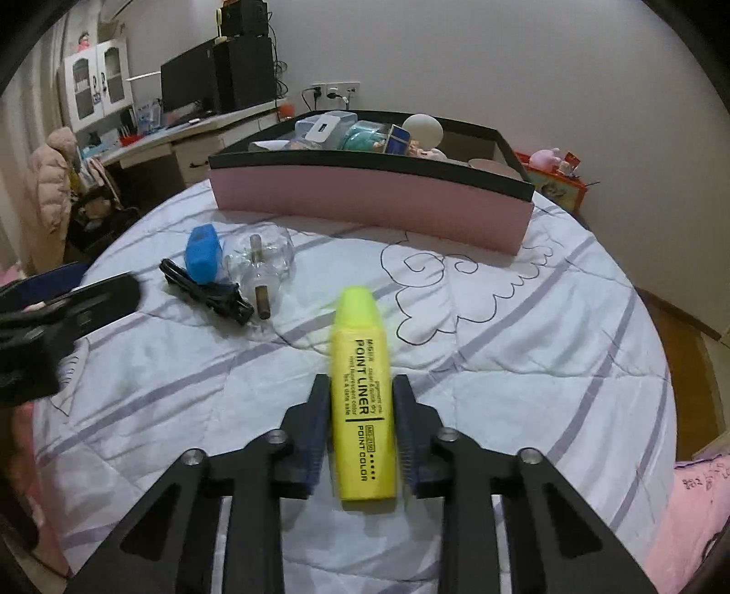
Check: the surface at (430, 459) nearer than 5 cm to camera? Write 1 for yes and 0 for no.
0
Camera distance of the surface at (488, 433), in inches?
4.0
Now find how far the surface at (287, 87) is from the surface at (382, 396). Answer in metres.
1.527
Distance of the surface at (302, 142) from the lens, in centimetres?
21.6
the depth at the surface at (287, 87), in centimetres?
103.6
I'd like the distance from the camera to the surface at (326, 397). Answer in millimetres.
101
